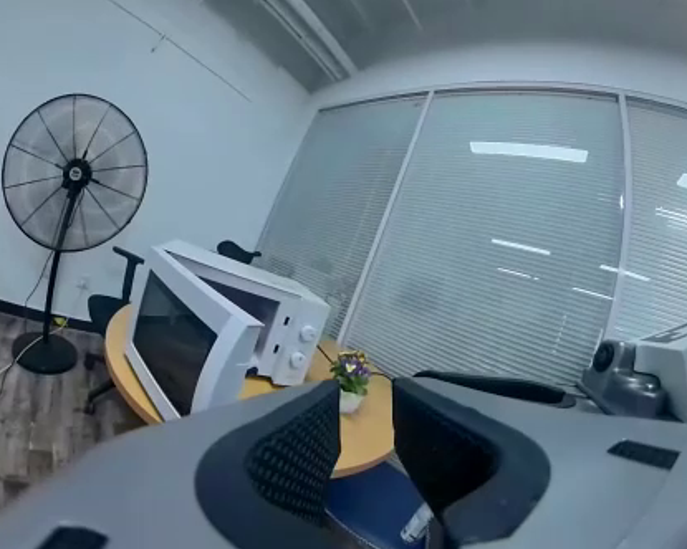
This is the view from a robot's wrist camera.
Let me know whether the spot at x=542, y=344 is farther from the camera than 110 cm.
nope
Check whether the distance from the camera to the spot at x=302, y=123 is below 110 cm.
nope
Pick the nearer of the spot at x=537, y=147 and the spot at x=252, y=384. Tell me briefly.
That's the spot at x=252, y=384.
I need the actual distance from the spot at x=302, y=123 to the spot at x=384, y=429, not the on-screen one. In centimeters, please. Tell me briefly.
Around 238.9 cm, point to point.
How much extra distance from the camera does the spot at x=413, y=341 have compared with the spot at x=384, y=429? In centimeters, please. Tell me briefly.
Something like 45.8 cm.
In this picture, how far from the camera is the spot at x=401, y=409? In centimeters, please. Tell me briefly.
About 9.3 cm from the camera.
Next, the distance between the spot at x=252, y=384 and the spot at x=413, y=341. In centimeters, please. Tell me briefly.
It's about 70.9 cm.
